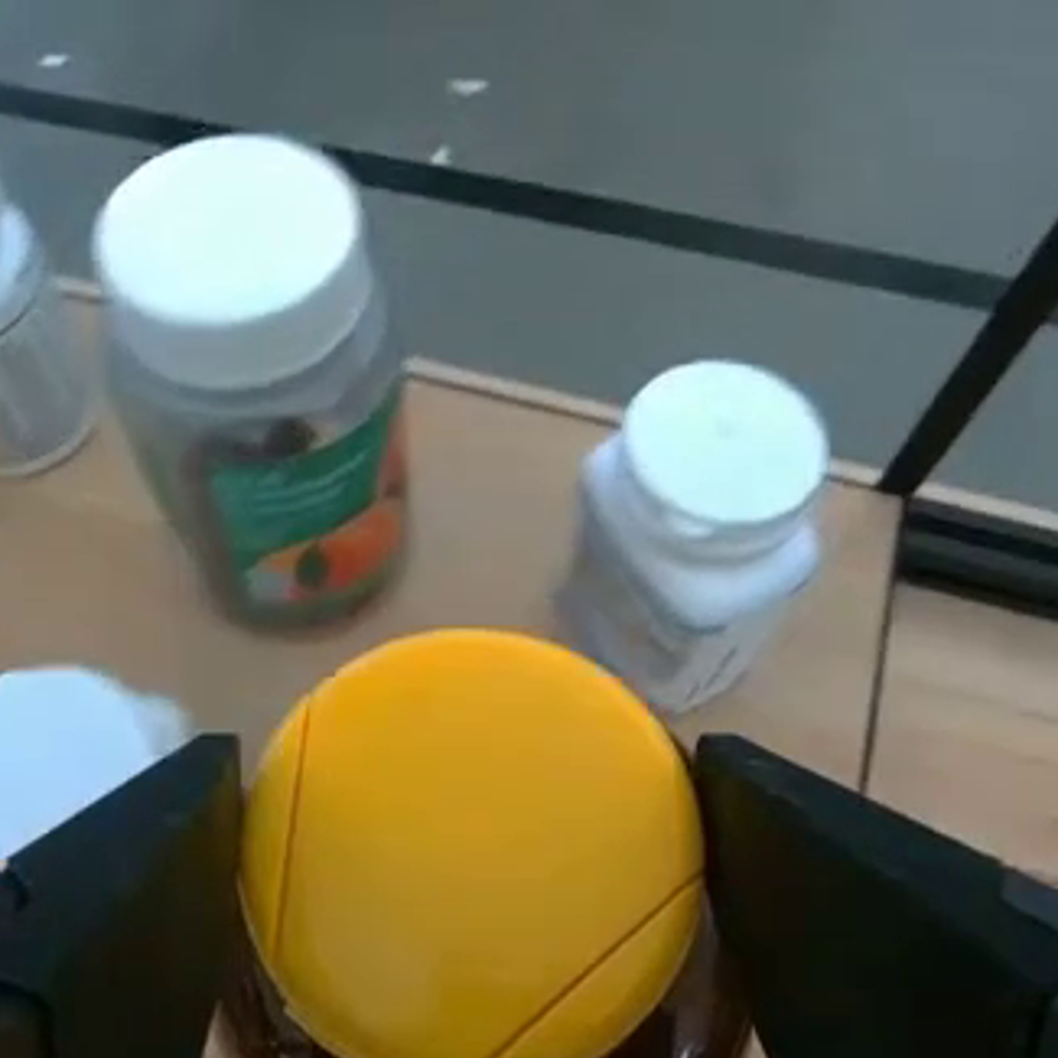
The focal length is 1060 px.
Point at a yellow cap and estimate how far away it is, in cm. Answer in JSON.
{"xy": [470, 825], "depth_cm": 9.4}
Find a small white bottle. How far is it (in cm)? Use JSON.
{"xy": [701, 483], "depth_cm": 20.1}
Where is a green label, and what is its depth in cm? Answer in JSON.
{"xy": [310, 506], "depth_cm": 22.8}
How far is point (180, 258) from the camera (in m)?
0.194
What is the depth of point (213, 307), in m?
0.188
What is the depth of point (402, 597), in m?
0.288
